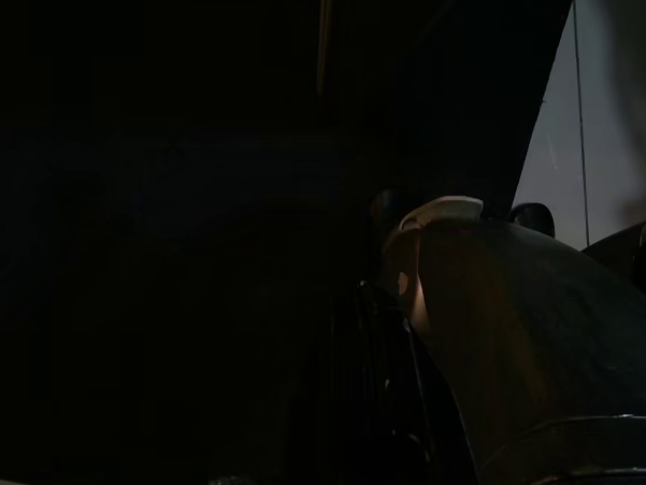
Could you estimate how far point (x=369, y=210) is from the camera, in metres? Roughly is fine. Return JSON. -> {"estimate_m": 0.54}
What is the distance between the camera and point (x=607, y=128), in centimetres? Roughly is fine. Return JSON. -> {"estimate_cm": 60}
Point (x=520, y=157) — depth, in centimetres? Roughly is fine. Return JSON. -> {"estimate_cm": 60}
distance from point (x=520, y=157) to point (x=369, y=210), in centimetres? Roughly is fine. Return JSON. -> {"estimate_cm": 24}
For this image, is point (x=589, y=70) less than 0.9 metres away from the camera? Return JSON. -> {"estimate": true}
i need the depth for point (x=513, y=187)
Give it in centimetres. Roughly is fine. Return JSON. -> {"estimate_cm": 60}
